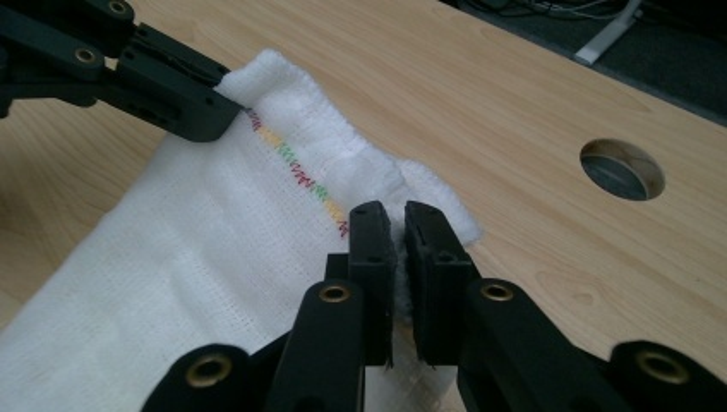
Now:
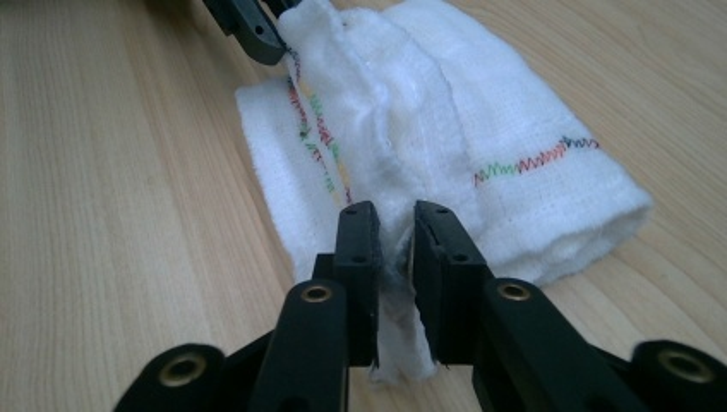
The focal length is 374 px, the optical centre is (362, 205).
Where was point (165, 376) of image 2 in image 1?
on the gripper
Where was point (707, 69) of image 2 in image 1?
hidden
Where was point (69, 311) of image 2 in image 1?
out of view
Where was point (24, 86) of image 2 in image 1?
out of view
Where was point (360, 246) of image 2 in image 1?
on the gripper
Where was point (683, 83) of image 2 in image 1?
hidden
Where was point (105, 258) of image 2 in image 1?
out of view
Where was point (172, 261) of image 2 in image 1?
out of view
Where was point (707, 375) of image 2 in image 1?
on the gripper
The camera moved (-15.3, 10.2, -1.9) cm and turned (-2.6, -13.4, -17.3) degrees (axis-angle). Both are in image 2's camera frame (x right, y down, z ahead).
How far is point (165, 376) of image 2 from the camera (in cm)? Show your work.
In image 1: it moves with the camera, so can't triangulate
Estimated depth ≈ 5.2 cm
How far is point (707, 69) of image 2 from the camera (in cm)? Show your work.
In image 1: hidden, so can't triangulate
Estimated depth ≈ 20.0 cm
